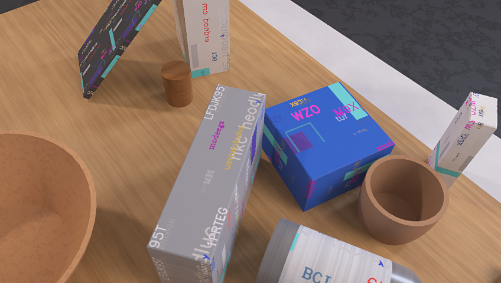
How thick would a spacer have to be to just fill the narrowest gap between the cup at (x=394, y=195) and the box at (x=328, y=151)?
About 0.5 cm.
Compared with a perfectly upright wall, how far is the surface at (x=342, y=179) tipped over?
About 0 degrees.
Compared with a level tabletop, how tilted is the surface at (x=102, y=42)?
About 48 degrees.
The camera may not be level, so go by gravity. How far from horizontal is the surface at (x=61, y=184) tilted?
About 60 degrees.
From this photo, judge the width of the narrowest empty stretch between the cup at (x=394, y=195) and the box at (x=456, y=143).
About 2.1 cm.
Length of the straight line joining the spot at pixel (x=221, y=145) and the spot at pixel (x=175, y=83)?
About 13.4 cm.
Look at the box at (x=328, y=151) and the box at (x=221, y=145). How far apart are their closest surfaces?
About 0.6 cm.
